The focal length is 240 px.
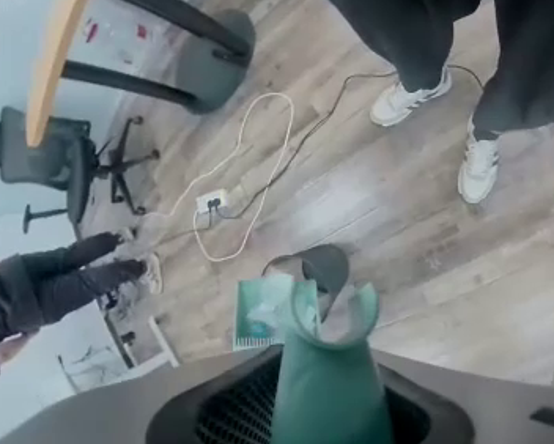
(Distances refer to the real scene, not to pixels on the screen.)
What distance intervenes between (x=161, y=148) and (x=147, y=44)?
2.482 feet

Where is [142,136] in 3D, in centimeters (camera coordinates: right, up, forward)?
(-89.9, 56.8, 144.9)

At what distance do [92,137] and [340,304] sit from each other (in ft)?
7.70

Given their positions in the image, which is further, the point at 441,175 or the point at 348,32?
the point at 348,32

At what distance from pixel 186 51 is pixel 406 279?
1.56m

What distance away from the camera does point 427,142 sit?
63.0cm

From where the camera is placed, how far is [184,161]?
1.23m

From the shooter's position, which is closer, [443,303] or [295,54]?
[443,303]

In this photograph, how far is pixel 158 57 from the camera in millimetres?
1309

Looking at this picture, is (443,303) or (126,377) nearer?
(443,303)

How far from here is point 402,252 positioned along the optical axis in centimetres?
70.9

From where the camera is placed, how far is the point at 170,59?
4.056 feet

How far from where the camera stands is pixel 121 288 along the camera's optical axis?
1.76 metres

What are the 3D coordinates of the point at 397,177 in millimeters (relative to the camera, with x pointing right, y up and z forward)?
(383, 147, 694)

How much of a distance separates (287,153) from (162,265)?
109.0 centimetres

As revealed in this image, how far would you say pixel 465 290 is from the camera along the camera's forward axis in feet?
1.99

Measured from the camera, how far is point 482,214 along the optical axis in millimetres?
561
